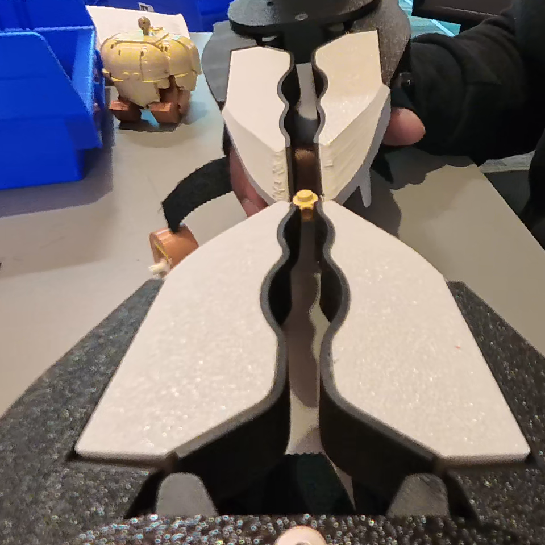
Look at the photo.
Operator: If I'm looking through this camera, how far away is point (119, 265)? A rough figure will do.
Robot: 27 cm
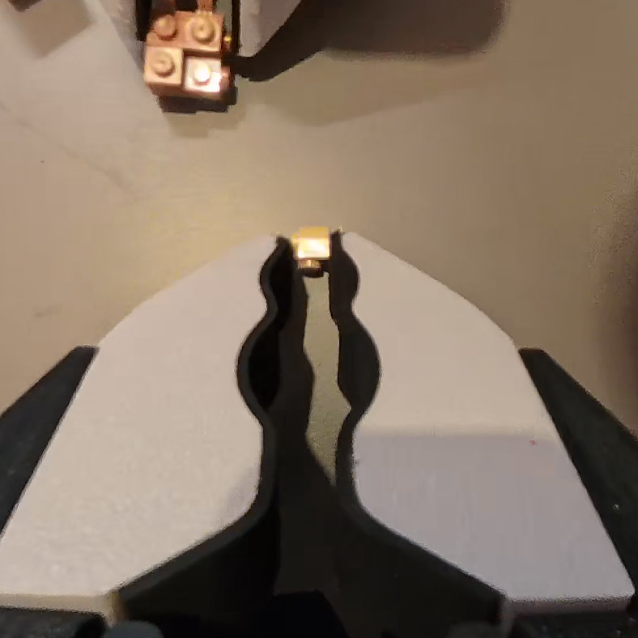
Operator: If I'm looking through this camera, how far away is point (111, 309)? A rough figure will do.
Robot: 14 cm
